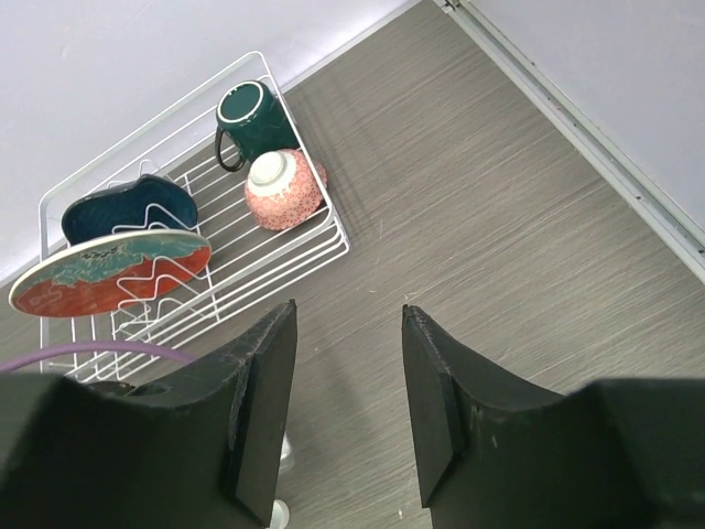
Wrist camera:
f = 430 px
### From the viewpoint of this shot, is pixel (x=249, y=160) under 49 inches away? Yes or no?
Yes

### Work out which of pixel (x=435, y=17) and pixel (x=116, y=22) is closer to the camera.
pixel (x=116, y=22)

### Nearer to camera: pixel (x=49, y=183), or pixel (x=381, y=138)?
pixel (x=381, y=138)

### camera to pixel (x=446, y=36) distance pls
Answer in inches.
24.2

